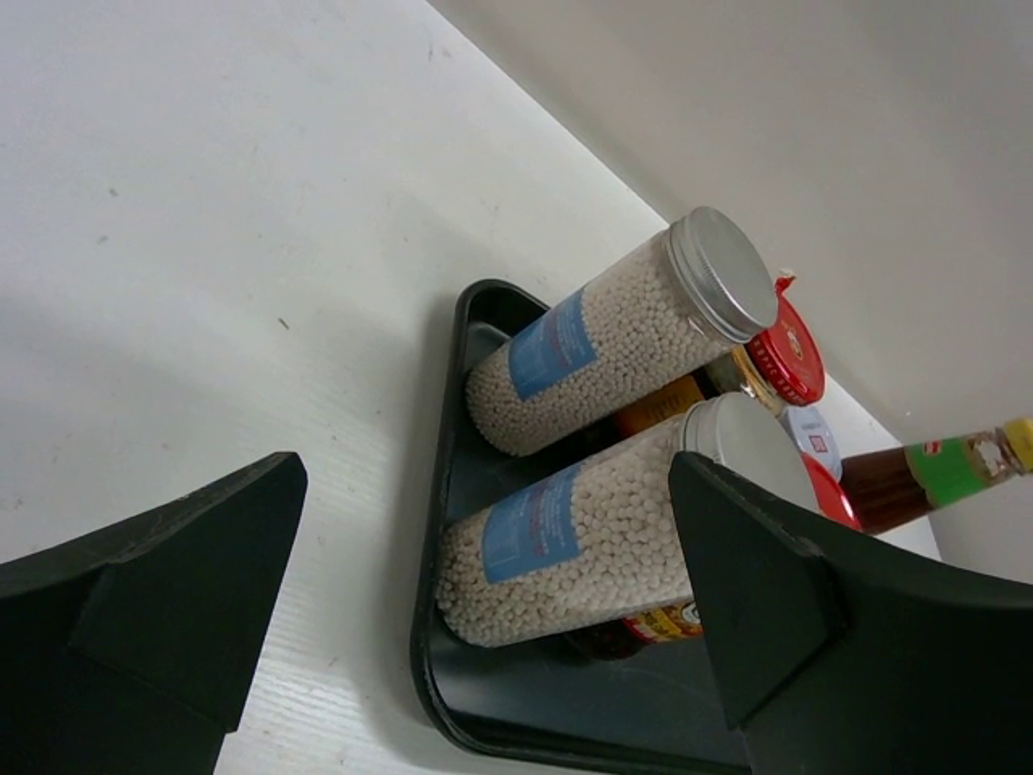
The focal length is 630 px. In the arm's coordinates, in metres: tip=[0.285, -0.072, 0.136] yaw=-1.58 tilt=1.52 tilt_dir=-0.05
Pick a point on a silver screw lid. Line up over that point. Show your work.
Silver screw lid: pixel (719, 267)
Where the gripper would land: (263, 594)
Offset right in the picture ≈ 0.089 m
Offset up in the picture ≈ 0.107 m
Picture right, in the arm's axes = (cos(yaw), sin(yaw)) = (cos(-1.58), sin(-1.58)) = (-0.009, -1.000)
Picture up, in the arm's axes = (-sin(yaw), cos(yaw)) = (1.000, -0.009)
Move = offset right * picture right + offset up * picture up = 0.089 * (-0.009, -1.000) + 0.107 * (1.000, -0.009) = (0.106, -0.090) m
New position = tip + move = (0.285, -0.072) + (0.106, -0.090) = (0.391, -0.162) m
Distance to move = sqrt(0.106^2 + (-0.090)^2) = 0.139 m
Lined up to begin with (within 0.02 m)? 0.139 >= 0.02, so no
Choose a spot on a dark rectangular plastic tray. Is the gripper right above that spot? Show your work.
Dark rectangular plastic tray: pixel (533, 701)
Where the gripper would land: (263, 594)
Offset right in the picture ≈ 0.131 m
Offset up in the picture ≈ -0.021 m
Picture right, in the arm's axes = (cos(yaw), sin(yaw)) = (cos(-1.58), sin(-1.58)) = (-0.009, -1.000)
Picture up, in the arm's axes = (-sin(yaw), cos(yaw)) = (1.000, -0.009)
Move = offset right * picture right + offset up * picture up = 0.131 * (-0.009, -1.000) + (-0.021) * (1.000, -0.009) = (-0.022, -0.131) m
New position = tip + move = (0.285, -0.072) + (-0.022, -0.131) = (0.263, -0.203) m
Distance to move = sqrt((-0.022)^2 + (-0.131)^2) = 0.133 m
Lined up (within 0.02 m)? 0.133 >= 0.02, so no
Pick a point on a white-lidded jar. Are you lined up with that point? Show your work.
White-lidded jar: pixel (690, 294)
Where the gripper would land: (263, 594)
Offset right in the picture ≈ 0.085 m
Offset up in the picture ≈ 0.099 m
Picture right, in the arm's axes = (cos(yaw), sin(yaw)) = (cos(-1.58), sin(-1.58)) = (-0.009, -1.000)
Picture up, in the arm's axes = (-sin(yaw), cos(yaw)) = (1.000, -0.009)
Move = offset right * picture right + offset up * picture up = 0.085 * (-0.009, -1.000) + 0.099 * (1.000, -0.009) = (0.098, -0.086) m
New position = tip + move = (0.285, -0.072) + (0.098, -0.086) = (0.383, -0.158) m
Distance to move = sqrt(0.098^2 + (-0.086)^2) = 0.130 m
Lined up (within 0.02 m)? 0.130 >= 0.02, so no
